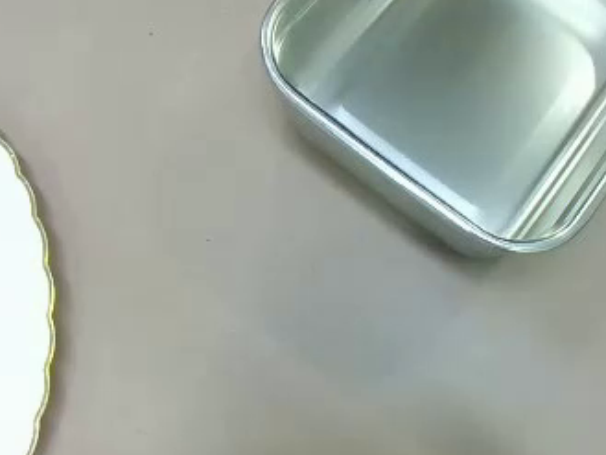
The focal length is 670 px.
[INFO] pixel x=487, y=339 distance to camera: 25.0 centimetres
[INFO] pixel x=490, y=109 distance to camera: 26.9 centimetres
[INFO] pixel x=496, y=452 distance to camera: 23.9 centimetres
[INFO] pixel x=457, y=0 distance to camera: 28.0 centimetres
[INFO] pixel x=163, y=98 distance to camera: 27.2 centimetres
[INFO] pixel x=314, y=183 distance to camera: 26.4 centimetres
